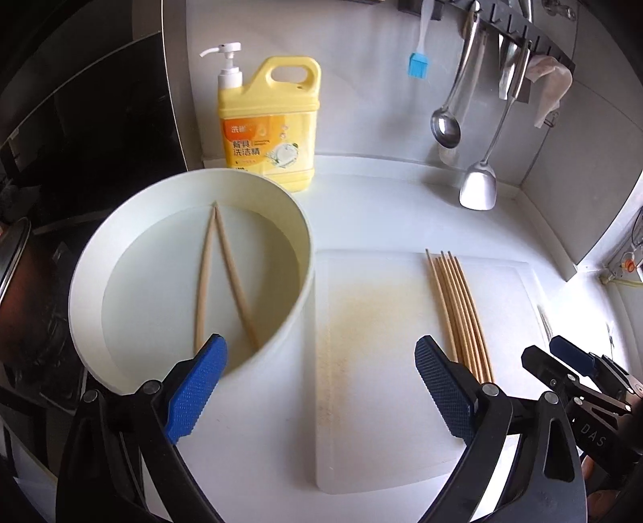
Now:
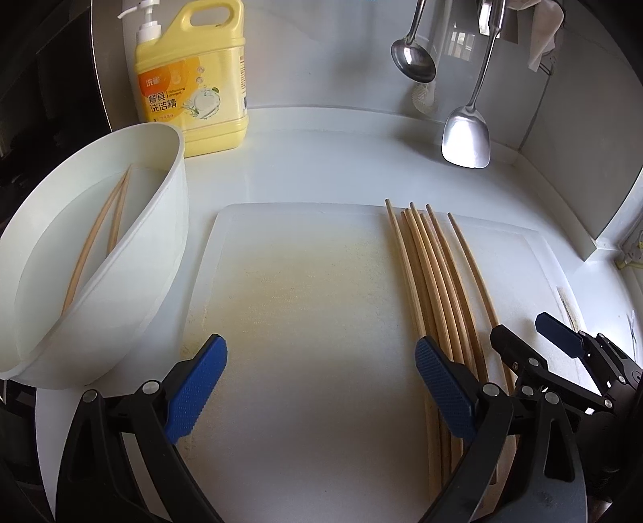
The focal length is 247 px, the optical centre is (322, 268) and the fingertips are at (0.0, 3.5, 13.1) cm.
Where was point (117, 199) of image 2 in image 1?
[217, 232]
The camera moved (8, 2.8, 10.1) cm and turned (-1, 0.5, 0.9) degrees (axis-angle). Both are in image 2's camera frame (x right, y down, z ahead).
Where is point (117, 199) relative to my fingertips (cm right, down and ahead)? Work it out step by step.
Same point in image 1: (217, 232)
Lens distortion: too large to triangulate
Estimated depth: about 18.4 cm
Right of the camera: about -21.3 cm
Down from the camera: about -7.2 cm
From the fingertips = (right, down, depth) - fingertips = (-21.3, -7.2, 18.4) - (0.0, 3.5, 13.1) = (-21.3, -10.7, 5.3) cm
Would the fingertips close on that exact spot? no
